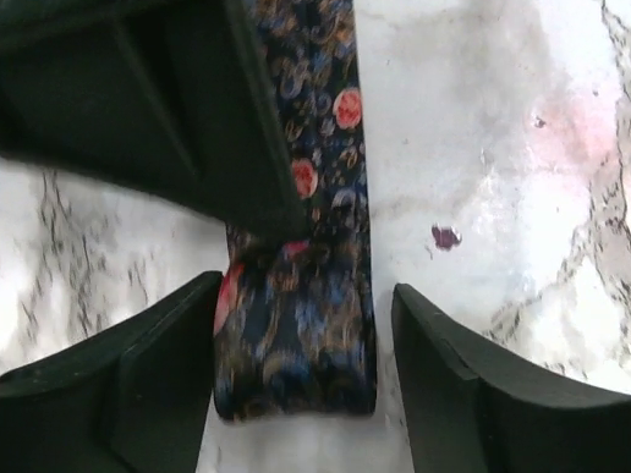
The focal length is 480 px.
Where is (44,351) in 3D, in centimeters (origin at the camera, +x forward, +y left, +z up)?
(15.9, 9.1, -3.8)

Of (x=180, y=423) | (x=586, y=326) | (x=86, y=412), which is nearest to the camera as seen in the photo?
(x=86, y=412)

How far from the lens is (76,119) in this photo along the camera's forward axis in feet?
0.348

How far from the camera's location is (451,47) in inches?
6.40

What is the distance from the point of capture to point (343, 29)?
0.523ft

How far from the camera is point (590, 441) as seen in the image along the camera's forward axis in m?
0.043

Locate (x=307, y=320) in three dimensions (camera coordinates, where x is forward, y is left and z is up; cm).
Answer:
(11.7, 0.2, -2.0)

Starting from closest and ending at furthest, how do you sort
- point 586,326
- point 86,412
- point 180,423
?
point 86,412 → point 180,423 → point 586,326

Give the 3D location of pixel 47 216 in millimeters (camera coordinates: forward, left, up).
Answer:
(165, 93, 7)

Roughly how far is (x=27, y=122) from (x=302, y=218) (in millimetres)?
72

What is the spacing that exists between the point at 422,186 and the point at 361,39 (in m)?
0.056

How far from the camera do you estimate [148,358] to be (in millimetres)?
89

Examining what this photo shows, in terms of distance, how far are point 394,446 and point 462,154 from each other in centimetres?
9.6

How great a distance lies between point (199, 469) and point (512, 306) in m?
0.112

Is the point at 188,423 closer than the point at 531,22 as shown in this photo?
Yes

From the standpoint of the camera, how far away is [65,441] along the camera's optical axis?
0.201 feet

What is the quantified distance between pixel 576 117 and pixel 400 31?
66 millimetres

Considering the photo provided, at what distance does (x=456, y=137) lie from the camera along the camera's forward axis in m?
0.159

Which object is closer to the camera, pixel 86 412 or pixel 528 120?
pixel 86 412

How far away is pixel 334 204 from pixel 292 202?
0.018 meters

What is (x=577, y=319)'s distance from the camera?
14.9 centimetres

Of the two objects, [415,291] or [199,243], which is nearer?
[415,291]

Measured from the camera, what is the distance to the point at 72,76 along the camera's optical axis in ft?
0.327
